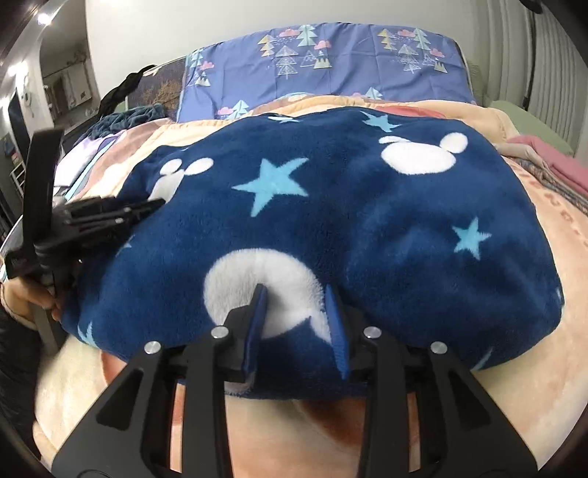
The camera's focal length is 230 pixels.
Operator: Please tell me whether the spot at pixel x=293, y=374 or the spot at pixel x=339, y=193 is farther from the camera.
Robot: The spot at pixel x=339, y=193
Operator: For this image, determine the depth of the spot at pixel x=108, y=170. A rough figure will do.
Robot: Roughly 0.50 metres
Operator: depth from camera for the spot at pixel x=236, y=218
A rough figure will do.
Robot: Roughly 0.14 metres
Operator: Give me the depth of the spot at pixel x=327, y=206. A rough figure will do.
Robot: Roughly 0.13 metres
